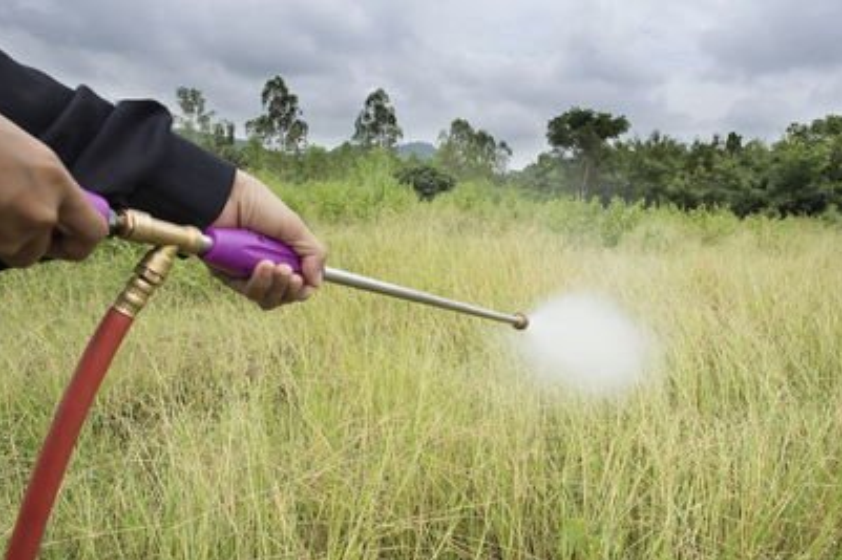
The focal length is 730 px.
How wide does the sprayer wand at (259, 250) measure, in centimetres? 3.8 centimetres
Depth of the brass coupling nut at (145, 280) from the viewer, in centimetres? 55.4 centimetres
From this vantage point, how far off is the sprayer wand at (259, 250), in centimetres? 69.6 centimetres
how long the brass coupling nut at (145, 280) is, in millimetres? 62 millimetres
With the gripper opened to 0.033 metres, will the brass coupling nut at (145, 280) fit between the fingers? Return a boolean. true
